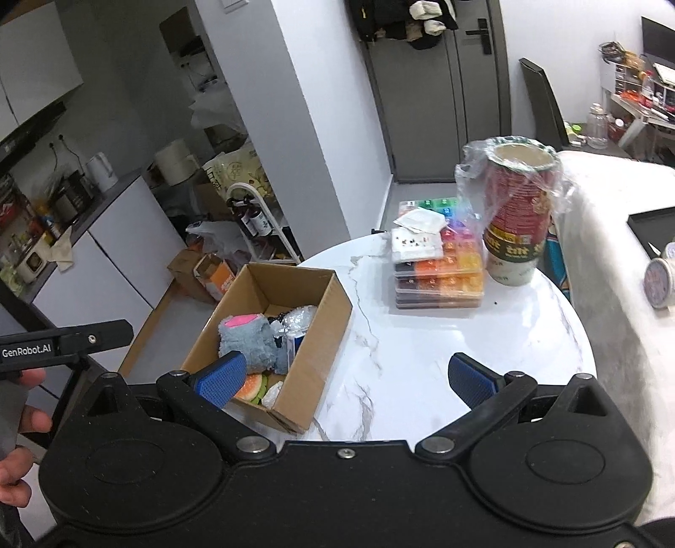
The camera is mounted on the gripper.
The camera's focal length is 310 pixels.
Tell me how far into the scene the spot at <501, 119> sits, measured from the camera. (Unit: metres) Format: JSON
Answer:
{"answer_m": 1.48}
how far away is the white marble table near <414, 337> from the spot at <406, 71>
(Unit: metres) Format: JSON
Answer:
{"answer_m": 1.60}
What's the as-the-crow-flies distance from the open cardboard box near <311, 337> to the plastic bag near <474, 178>? (Unit: metres) Format: JSON
Answer:
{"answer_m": 0.28}
Is the open cardboard box near <311, 337> more distant from the camera than 0.7 metres? Format: JSON
Answer:
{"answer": false}
Distance of the spot at <178, 210> from the lens? (Unit: metres) Format: JSON
Answer:
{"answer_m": 1.79}
